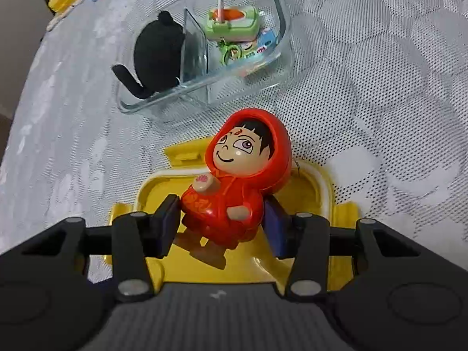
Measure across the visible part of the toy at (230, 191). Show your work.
Physical size ≈ 7.7 cm
Edge pixels: (193, 256), (274, 117)
Apparent size = sqrt((274 - 193)^2 + (256 - 117)^2) = 161 px
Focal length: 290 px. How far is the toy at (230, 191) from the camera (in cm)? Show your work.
Distance from the camera = focal length * physical size / apparent size = 290 * 7.7 / 161 = 13.9 cm
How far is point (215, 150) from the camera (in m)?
0.143
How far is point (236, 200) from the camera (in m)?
0.126
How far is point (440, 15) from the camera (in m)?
0.201
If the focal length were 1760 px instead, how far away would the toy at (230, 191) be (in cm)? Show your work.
Distance from the camera = focal length * physical size / apparent size = 1760 * 7.7 / 161 = 84.2 cm
